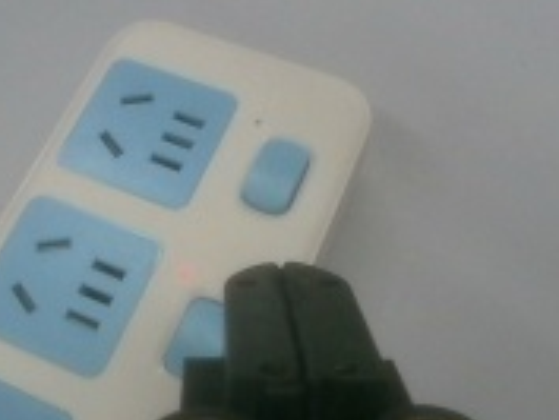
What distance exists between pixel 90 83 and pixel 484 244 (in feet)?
0.366

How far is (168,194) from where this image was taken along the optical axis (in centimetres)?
15.8

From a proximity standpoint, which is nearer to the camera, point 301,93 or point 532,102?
point 301,93

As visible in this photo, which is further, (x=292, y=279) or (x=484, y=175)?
(x=484, y=175)

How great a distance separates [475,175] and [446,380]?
6.0cm

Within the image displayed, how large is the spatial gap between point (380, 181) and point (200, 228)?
6.2 centimetres

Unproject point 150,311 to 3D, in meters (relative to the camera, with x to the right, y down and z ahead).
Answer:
(-0.028, 0.022, 0.145)

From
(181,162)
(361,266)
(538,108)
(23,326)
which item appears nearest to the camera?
(23,326)

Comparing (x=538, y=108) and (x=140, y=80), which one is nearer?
(x=140, y=80)

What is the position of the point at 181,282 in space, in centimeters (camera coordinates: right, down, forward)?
(-2.2, 1.6, 14.8)

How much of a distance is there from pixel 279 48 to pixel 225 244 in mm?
83

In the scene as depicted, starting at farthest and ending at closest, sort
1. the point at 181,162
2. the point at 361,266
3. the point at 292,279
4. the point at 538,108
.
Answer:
the point at 538,108
the point at 361,266
the point at 181,162
the point at 292,279

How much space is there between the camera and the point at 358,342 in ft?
0.289

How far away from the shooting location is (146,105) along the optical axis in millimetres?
168

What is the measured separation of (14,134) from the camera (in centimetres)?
19.5

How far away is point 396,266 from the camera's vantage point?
0.184 m

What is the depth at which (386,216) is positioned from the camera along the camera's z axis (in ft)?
0.626

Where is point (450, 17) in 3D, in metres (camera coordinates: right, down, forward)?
(0.052, -0.058, 0.222)

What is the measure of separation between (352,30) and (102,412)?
0.456 feet

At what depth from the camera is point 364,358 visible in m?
0.085

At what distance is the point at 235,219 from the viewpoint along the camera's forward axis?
15.6 centimetres

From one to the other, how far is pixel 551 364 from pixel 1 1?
7.54 inches

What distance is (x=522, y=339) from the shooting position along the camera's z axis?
6.99 inches
